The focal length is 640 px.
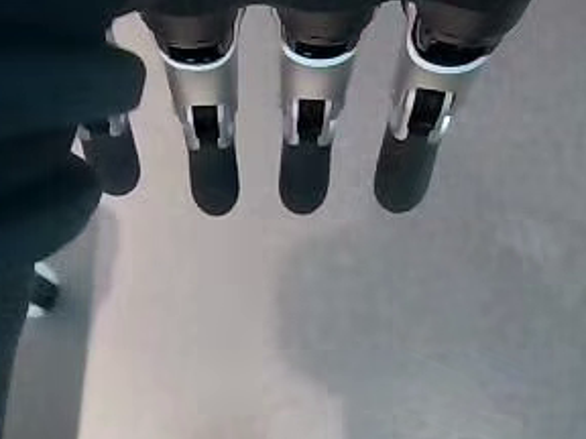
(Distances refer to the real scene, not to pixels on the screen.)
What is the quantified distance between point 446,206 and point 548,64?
17.6 cm

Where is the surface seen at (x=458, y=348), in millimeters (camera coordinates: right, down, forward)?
(160, 125, 626)

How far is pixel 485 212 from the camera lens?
66.5 centimetres

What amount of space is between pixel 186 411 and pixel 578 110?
1.605 ft

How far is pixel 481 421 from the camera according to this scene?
599mm

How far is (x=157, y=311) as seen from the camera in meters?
0.67

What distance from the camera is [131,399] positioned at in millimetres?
639

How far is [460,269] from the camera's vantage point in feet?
2.14

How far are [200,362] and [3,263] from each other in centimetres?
60.0

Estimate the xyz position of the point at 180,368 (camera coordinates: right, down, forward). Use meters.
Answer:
(-0.117, 0.153, 0.644)

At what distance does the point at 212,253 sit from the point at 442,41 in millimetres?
569

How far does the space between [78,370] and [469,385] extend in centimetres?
40.1

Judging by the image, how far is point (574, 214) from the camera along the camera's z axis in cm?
65.7

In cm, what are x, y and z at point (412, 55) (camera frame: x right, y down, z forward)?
(2.7, -3.7, 16.4)

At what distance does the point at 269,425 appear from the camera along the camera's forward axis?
24.23 inches

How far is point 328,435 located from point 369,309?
5.20 inches

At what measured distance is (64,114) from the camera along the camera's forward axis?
0.06 meters

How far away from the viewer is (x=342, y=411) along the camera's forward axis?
61.3cm
